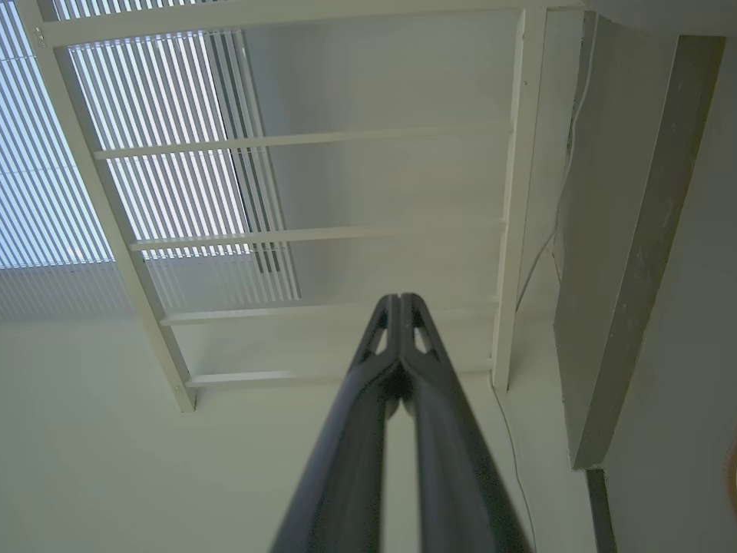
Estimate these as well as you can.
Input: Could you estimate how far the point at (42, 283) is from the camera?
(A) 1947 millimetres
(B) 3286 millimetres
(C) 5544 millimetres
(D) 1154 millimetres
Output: (D) 1154 millimetres
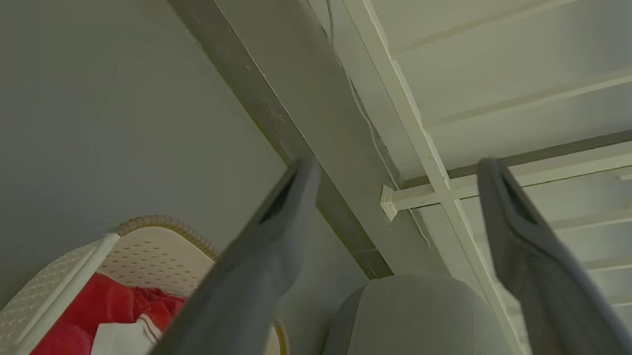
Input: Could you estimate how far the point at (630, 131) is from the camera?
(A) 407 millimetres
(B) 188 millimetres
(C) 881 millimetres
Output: (C) 881 millimetres
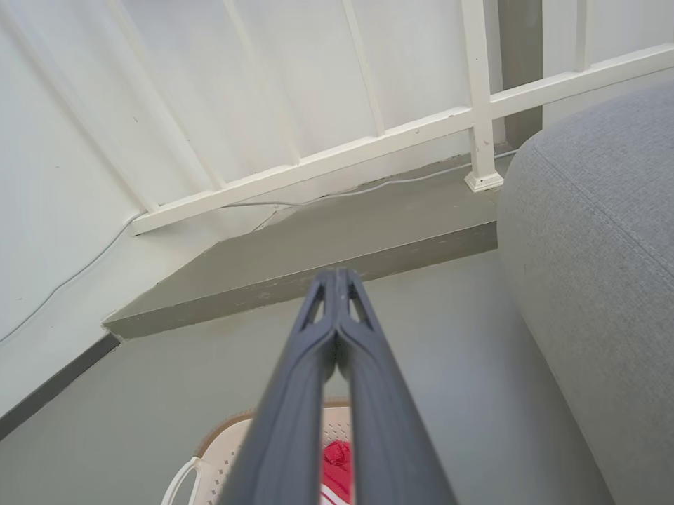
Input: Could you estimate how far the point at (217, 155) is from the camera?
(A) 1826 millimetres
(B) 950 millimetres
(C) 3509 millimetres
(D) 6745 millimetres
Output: (B) 950 millimetres
